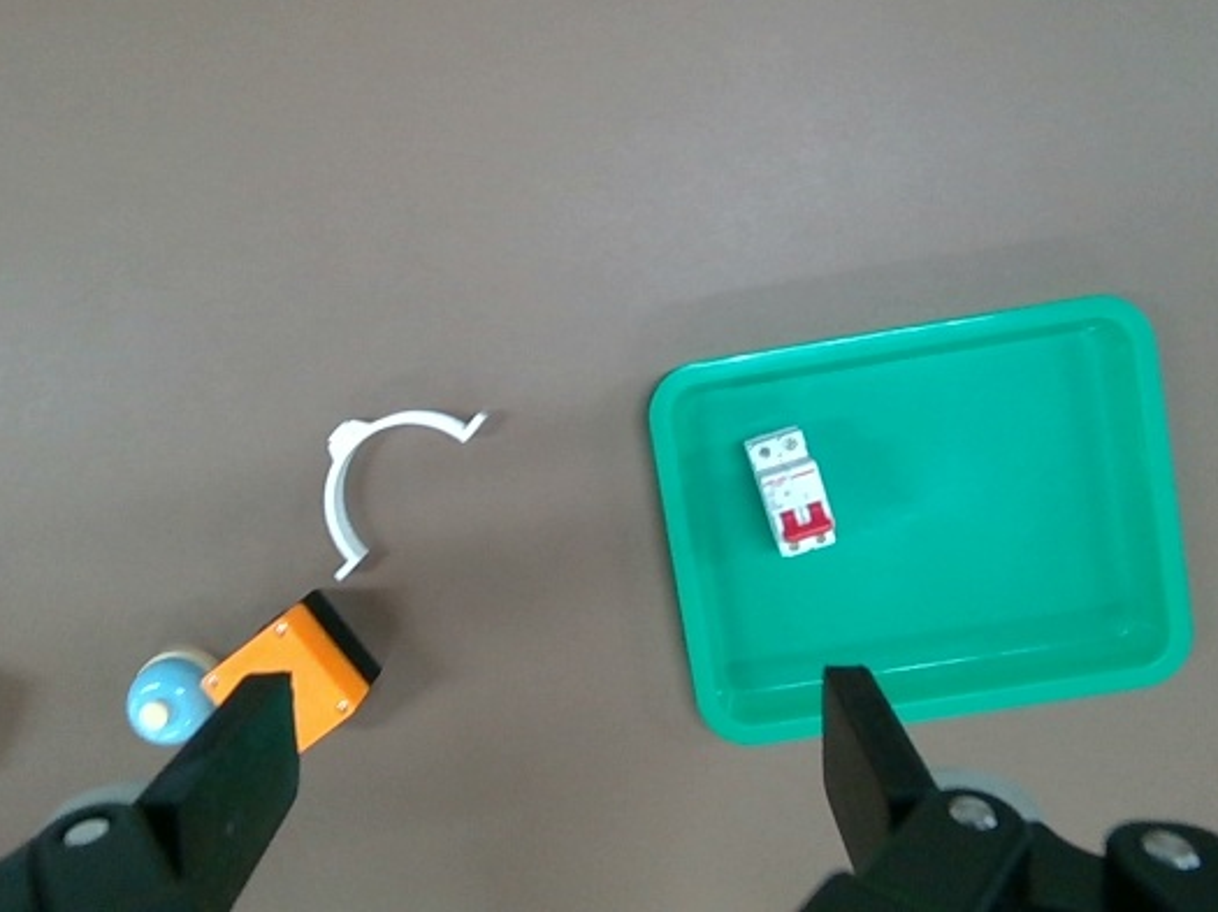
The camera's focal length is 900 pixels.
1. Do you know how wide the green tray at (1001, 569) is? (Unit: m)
0.330 m.
